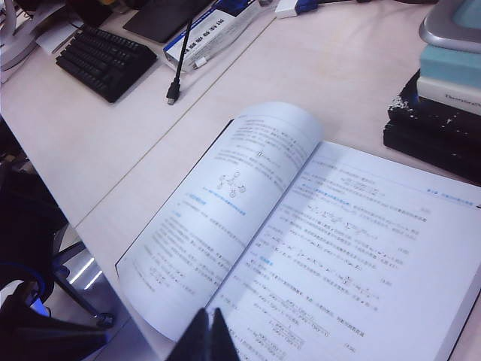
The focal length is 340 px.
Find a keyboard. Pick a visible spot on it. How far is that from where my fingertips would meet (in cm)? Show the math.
Where the fingertips would meet: pixel (212, 312), depth ≈ 9.6 cm
Keyboard: pixel (105, 60), depth ≈ 74.9 cm
Ahead = object depth − fingertip depth = 74.9 − 9.6 = 65.3 cm
Right of the fingertips ≈ -29.5 cm
Down from the fingertips ≈ -29.6 cm
Distance = √(ahead² + right² + down²) = √(65.3² + (-29.5)² + (-29.6)²) = 77.5 cm
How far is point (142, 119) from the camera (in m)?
0.620
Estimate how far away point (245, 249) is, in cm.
35.2
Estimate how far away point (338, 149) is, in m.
0.380
